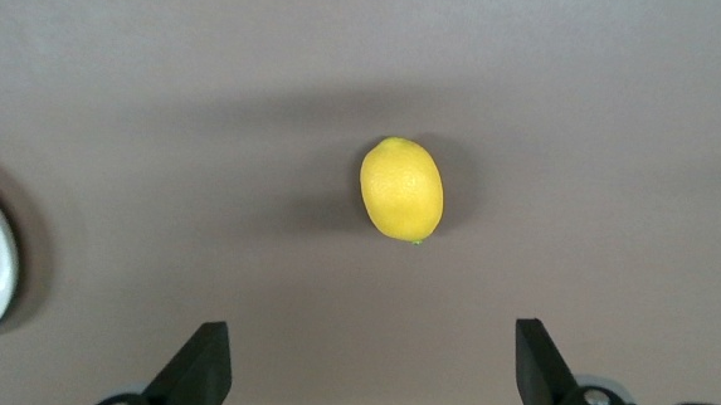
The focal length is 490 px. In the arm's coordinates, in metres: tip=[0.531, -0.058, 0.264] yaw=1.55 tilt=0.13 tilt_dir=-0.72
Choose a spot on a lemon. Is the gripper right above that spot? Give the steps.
Lemon: at (400, 181)
Where the gripper would land: (412, 166)
Gap right in the image ≈ -0.008 m
Gap up in the image ≈ -0.011 m
Image right, in the arm's axes = (cos(yaw), sin(yaw)) = (cos(1.55), sin(1.55)) = (0.021, 1.000)
Image up, in the arm's axes = (-sin(yaw), cos(yaw)) = (-1.000, 0.021)
Move = gap right × image right + gap up × image up = -0.008 × (0.021, 1.000) + (-0.011) × (-1.000, 0.021) = (0.011, -0.008) m
New position = tip + move = (0.531, -0.058) + (0.011, -0.008) = (0.542, -0.066) m
Distance to move = √(0.011² + (-0.008)²) = 0.014 m
Lined up (within 0.02 m)? 0.014 < 0.02, so yes
